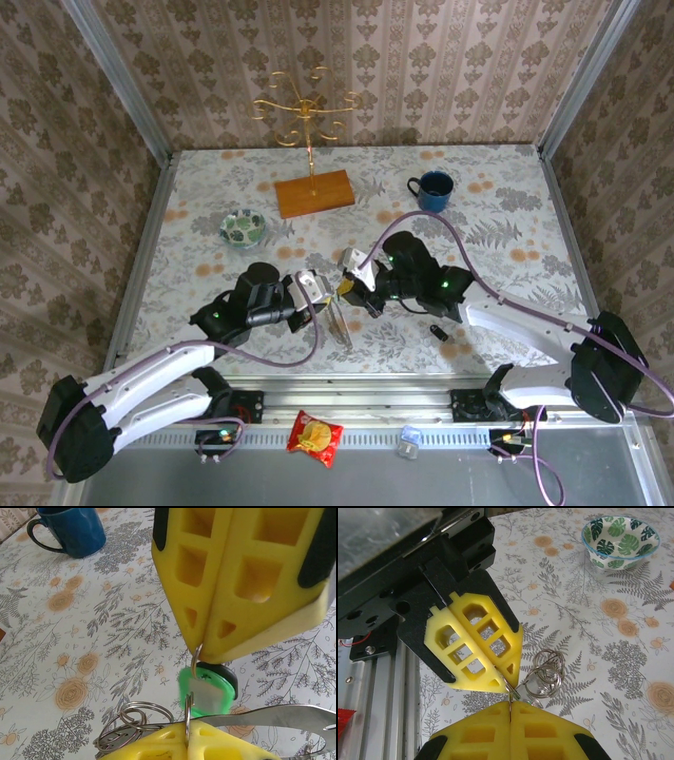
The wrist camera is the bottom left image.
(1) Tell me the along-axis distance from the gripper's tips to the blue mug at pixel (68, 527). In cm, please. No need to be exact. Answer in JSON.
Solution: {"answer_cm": 36}
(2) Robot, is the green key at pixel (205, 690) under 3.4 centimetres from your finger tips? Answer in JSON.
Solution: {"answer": true}
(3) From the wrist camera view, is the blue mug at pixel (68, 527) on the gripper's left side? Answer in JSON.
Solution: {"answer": true}
